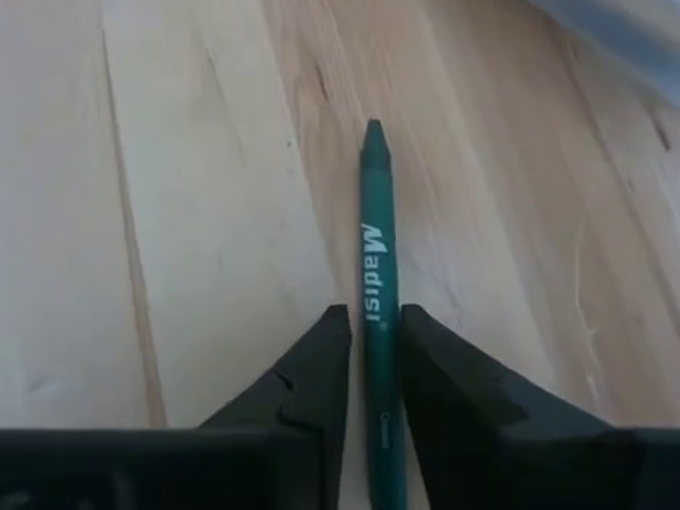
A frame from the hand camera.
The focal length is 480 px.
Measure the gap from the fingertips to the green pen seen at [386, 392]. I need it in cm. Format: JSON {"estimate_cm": 2.6}
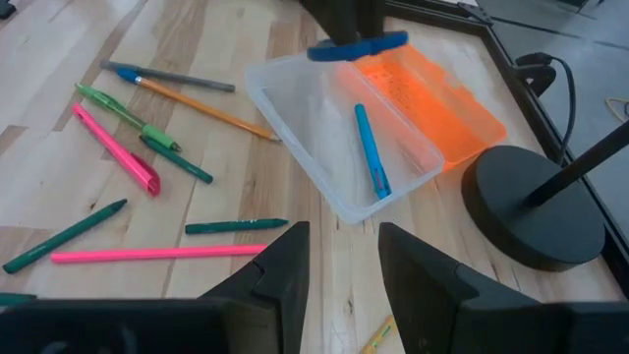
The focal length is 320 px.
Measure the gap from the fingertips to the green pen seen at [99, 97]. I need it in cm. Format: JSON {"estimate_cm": 33.3}
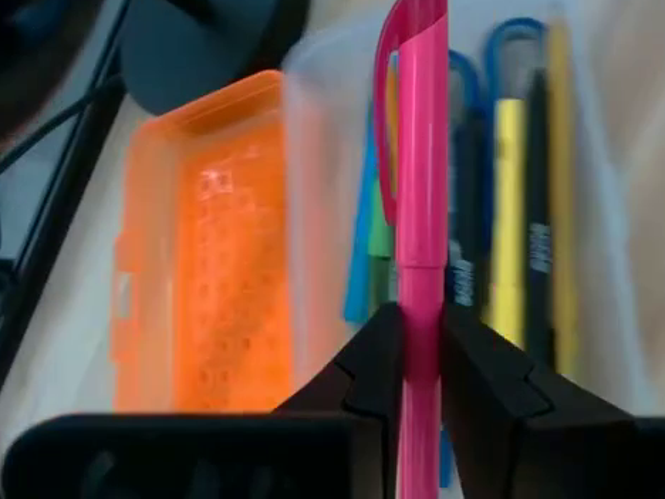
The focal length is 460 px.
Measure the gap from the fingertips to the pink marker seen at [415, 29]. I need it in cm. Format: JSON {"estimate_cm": 6.6}
